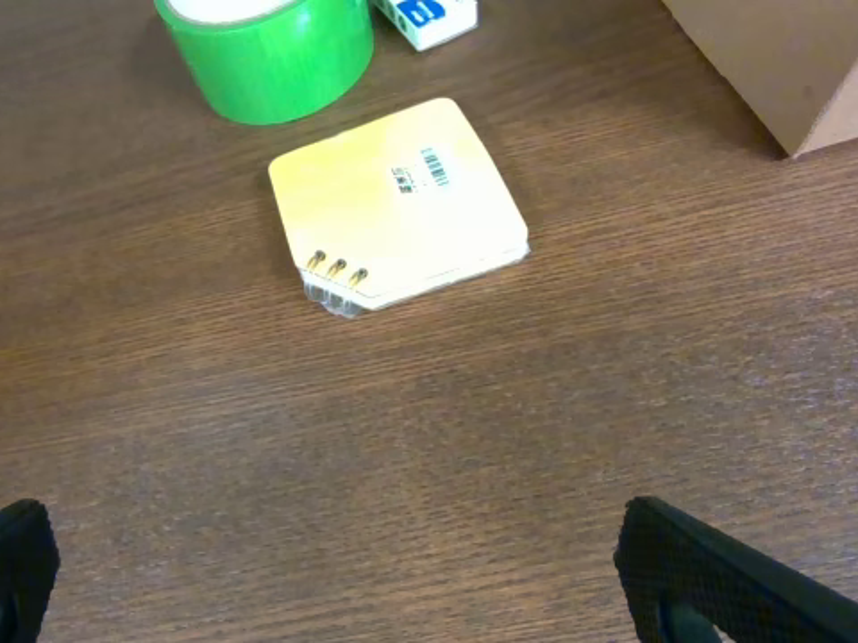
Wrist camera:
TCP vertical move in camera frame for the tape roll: up
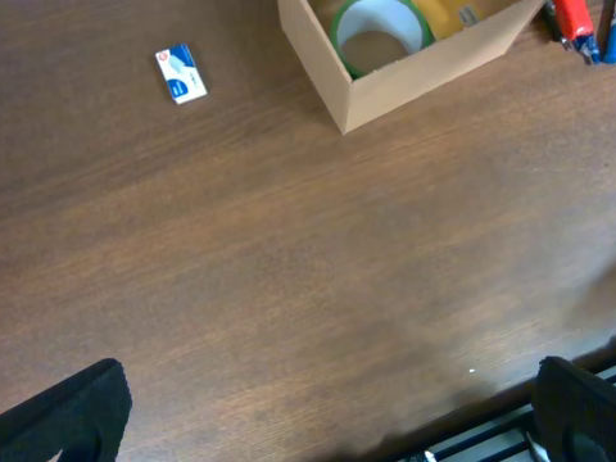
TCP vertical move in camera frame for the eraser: up
